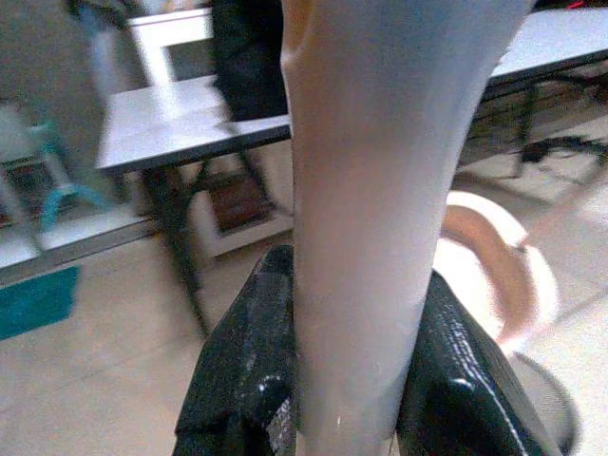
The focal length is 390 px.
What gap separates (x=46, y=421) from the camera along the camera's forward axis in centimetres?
85.9

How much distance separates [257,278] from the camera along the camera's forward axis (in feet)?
0.240

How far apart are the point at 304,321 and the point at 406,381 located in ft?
0.064

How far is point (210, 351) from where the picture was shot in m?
0.062

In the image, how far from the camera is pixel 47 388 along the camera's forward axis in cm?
92.6

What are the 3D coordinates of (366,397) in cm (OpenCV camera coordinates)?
(1.0, 2.9, 6.6)

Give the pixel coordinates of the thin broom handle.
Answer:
(381, 191)

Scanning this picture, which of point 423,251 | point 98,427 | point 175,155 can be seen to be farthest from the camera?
point 98,427

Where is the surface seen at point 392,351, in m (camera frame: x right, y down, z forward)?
(0.014, 0.020, 0.063)

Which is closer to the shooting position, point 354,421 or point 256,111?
point 354,421

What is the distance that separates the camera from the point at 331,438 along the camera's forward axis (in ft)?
0.242

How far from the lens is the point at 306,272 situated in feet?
0.202

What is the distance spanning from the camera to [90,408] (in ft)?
2.839

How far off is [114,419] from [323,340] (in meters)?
0.967

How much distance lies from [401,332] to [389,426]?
0.76 inches

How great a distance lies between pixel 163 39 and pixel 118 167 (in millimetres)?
598

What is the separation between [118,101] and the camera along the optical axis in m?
0.858

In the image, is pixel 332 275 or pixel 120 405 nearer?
pixel 332 275
